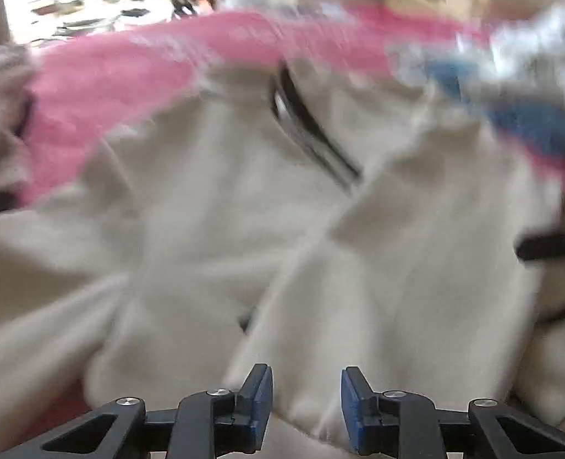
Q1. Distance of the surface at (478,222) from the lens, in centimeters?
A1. 31.5 cm

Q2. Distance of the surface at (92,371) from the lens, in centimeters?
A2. 19.0 cm

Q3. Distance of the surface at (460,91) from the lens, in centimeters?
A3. 52.3 cm

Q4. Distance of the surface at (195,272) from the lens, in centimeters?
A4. 25.5 cm

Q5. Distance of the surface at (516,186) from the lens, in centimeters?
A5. 36.3 cm

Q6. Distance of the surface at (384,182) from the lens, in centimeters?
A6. 33.1 cm

